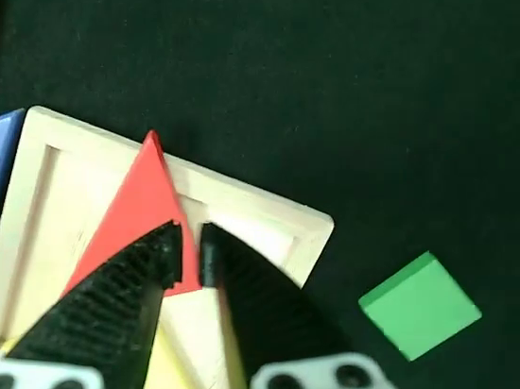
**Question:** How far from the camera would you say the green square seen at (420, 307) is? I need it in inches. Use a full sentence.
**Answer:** The depth at the green square seen at (420, 307) is 7 in.

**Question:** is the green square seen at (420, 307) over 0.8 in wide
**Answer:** yes

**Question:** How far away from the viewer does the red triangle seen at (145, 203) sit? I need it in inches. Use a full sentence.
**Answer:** The red triangle seen at (145, 203) lies at roughly 7 in from the camera.

